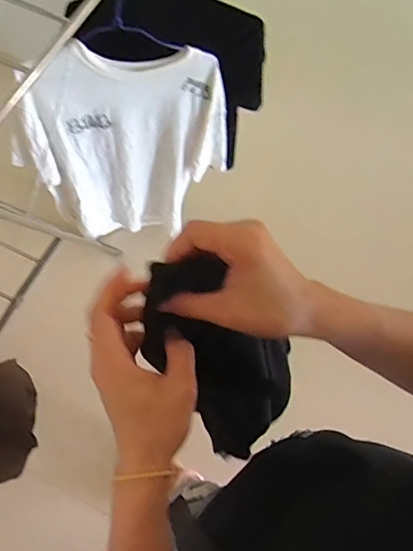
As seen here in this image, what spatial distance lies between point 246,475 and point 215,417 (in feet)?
1.525

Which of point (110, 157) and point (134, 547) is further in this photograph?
point (110, 157)

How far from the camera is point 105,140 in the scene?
1.099 metres

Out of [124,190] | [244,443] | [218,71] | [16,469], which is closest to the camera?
[16,469]

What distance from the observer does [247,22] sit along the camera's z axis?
102.4cm

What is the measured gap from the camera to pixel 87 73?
890mm

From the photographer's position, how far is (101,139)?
1094 mm

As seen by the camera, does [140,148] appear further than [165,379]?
Yes

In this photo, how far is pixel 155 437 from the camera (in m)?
0.283

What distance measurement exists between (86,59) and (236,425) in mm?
773

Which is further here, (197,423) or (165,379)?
(197,423)

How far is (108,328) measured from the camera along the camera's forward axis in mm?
296

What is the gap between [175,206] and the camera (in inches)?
54.21

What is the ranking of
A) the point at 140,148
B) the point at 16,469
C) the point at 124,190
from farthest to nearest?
1. the point at 124,190
2. the point at 140,148
3. the point at 16,469

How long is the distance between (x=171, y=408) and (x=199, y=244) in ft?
0.355

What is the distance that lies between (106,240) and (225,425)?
893mm

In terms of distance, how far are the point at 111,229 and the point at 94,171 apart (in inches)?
13.46

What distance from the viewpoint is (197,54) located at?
0.910m

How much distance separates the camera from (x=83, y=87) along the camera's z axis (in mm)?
922

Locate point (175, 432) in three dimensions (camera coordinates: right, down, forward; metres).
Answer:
(-0.021, 0.100, 0.288)

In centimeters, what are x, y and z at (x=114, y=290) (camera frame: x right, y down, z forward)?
(-6.5, 1.0, 30.7)

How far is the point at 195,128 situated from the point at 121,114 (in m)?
0.198

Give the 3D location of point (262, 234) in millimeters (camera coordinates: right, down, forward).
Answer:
(35, -27, 289)
